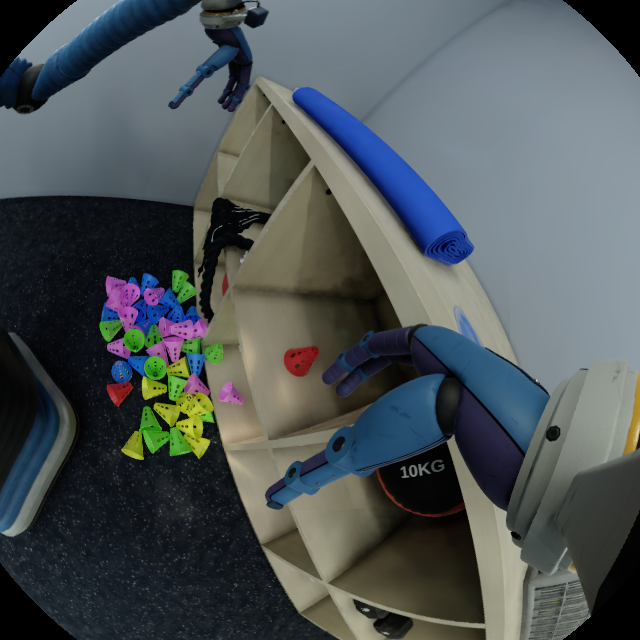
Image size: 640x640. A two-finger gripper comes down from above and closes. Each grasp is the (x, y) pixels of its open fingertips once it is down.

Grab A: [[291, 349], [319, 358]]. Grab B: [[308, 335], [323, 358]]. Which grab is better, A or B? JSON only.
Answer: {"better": "A", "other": "misses"}

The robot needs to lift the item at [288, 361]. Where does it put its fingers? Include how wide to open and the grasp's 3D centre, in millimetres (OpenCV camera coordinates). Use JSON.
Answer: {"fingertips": [[297, 343], [313, 368]], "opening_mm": 70, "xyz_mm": [-34, 86, 568]}

